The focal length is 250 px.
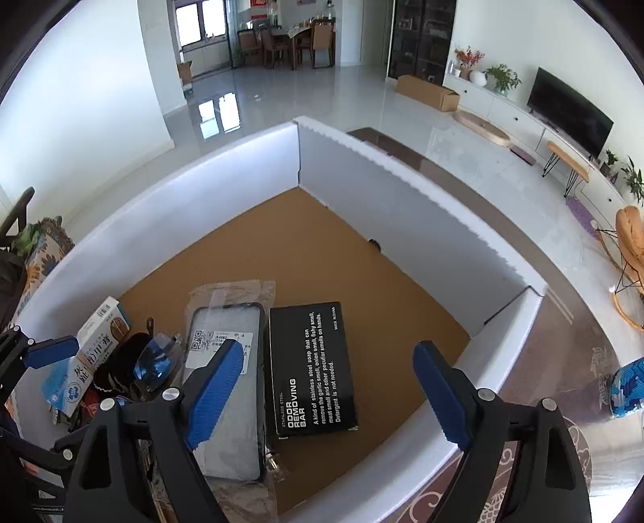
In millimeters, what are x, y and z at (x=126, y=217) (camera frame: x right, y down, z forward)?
(-209, -62, 192)

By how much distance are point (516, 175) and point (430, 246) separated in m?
1.96

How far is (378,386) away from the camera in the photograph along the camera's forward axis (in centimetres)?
19.6

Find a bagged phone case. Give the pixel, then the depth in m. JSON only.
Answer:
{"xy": [217, 322], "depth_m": 0.217}

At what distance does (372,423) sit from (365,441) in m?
0.02

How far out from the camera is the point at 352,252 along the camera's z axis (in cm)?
26.8

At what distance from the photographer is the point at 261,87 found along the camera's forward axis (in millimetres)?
2302

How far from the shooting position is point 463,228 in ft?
0.53

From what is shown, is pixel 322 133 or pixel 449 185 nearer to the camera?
pixel 322 133

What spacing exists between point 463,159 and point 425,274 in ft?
5.63

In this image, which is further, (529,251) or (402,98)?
(402,98)

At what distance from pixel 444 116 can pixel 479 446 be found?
266.9 cm

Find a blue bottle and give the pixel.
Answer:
[628,386]

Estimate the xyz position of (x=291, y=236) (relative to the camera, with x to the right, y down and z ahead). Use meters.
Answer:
(-0.039, -0.046, 0.282)

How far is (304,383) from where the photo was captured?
182mm

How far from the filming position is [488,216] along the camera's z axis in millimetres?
315

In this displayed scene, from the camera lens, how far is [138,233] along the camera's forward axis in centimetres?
21.5

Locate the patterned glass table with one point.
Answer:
[543,362]

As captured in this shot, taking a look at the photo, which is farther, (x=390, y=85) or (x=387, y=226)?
(x=390, y=85)

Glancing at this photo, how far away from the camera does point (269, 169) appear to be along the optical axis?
0.927 ft

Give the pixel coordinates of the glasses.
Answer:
(155, 362)
